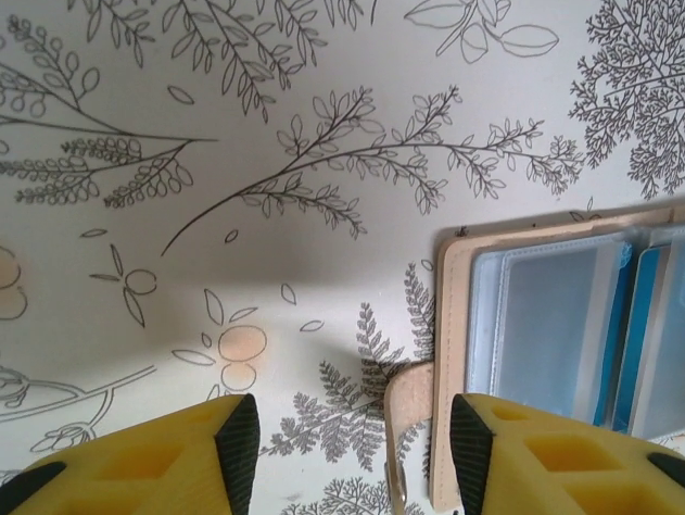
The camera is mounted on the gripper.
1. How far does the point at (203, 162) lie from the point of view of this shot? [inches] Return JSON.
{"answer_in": 3.9}
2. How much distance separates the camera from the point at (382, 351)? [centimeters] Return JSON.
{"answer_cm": 13.1}
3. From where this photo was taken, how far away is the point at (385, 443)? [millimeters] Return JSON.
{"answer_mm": 140}
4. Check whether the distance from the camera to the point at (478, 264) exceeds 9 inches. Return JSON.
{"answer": false}
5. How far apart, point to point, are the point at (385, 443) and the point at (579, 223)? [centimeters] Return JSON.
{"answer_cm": 10.0}
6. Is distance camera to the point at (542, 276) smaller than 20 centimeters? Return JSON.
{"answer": true}
